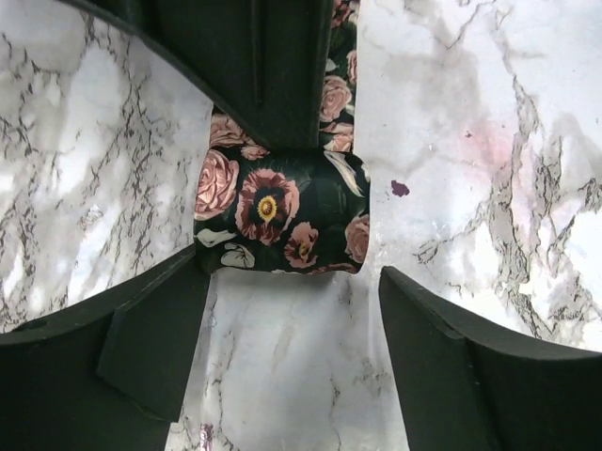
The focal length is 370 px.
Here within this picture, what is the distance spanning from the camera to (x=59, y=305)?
0.496 ft

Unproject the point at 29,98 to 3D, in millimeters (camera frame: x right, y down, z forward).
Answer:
(-128, -62, 170)

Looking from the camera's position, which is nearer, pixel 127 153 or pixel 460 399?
pixel 460 399

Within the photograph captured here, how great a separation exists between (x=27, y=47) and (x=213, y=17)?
0.119m

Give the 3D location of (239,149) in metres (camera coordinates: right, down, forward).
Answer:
(-0.025, -0.031, 0.144)

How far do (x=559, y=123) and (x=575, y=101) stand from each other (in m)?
0.019

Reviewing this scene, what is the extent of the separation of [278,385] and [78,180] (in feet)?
0.414

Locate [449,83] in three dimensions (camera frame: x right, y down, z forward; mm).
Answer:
(78, -79, 196)

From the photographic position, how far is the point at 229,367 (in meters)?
0.153

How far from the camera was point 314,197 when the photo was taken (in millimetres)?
136

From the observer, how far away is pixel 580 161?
0.636ft

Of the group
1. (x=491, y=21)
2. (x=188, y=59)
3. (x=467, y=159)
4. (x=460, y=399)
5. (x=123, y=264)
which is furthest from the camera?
(x=491, y=21)

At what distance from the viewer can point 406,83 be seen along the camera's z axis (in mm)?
193

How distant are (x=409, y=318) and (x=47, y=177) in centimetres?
16.3

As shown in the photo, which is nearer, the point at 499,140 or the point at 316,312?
the point at 316,312

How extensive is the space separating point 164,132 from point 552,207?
19.6 centimetres

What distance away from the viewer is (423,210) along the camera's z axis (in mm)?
178

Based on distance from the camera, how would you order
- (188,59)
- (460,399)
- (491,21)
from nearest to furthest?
(460,399), (188,59), (491,21)

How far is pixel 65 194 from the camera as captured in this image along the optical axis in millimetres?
162

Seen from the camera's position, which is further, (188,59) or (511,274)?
(511,274)

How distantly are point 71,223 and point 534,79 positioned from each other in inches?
9.75

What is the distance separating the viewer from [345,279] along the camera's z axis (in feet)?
0.546

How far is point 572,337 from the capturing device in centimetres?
17.2
